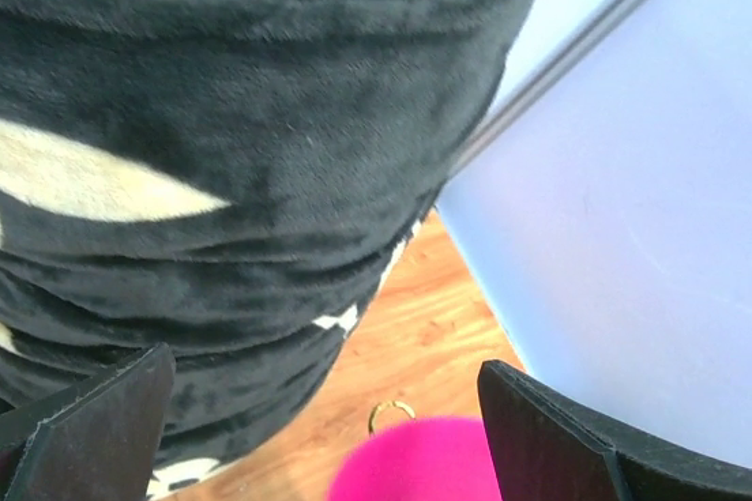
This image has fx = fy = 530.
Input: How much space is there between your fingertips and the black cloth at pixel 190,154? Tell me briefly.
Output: About 8.2 centimetres straight-line.
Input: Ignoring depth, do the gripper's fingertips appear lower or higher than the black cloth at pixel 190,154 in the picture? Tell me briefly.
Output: The gripper's fingertips are lower in the picture.
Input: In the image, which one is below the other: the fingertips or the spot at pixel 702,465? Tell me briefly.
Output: The spot at pixel 702,465 appears below the fingertips in the image.
